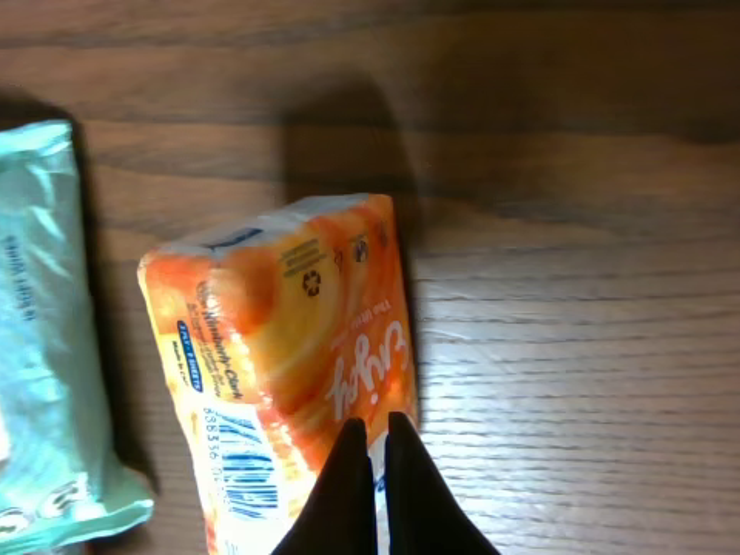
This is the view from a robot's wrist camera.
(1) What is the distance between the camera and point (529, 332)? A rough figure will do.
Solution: approximately 0.13 meters
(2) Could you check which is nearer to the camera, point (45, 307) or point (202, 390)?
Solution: point (202, 390)
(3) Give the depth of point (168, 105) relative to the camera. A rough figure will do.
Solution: approximately 0.13 meters
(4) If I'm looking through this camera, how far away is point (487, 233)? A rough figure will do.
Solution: approximately 0.12 meters
